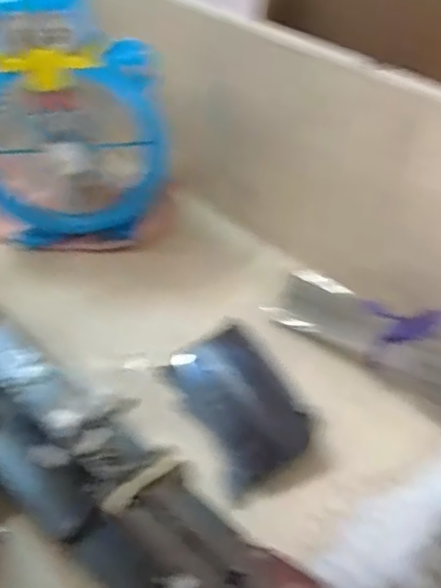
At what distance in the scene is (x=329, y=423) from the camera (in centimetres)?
56.4

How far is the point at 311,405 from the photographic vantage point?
58.2 centimetres

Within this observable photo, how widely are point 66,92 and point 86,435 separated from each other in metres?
0.393

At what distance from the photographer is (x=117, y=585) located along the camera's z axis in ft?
1.488

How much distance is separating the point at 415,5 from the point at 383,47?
99mm

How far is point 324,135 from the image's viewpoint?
673mm

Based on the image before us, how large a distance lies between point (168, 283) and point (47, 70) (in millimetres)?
267

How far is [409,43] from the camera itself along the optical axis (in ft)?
3.804

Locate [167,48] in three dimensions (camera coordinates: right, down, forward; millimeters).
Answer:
(-57, -265, 600)

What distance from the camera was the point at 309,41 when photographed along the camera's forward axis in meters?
0.556

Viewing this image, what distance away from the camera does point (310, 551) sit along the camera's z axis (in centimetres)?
45.3

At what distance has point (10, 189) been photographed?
71.3cm

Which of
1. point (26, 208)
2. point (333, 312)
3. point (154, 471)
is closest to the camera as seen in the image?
point (154, 471)

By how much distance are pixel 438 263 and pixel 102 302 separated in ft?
1.243

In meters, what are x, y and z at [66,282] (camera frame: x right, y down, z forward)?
(-0.181, -0.014, 0.667)

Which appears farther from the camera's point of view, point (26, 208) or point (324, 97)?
point (26, 208)

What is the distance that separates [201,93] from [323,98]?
0.464 feet

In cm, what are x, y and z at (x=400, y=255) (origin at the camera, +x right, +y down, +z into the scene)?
(20.8, -4.5, 64.2)

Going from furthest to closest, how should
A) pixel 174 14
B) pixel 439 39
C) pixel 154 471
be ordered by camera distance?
1. pixel 439 39
2. pixel 174 14
3. pixel 154 471

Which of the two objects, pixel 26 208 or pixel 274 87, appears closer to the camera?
pixel 274 87

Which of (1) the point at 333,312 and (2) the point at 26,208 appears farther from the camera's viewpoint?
(2) the point at 26,208

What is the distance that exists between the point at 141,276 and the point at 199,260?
0.246 feet

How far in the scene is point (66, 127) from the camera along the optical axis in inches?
25.80
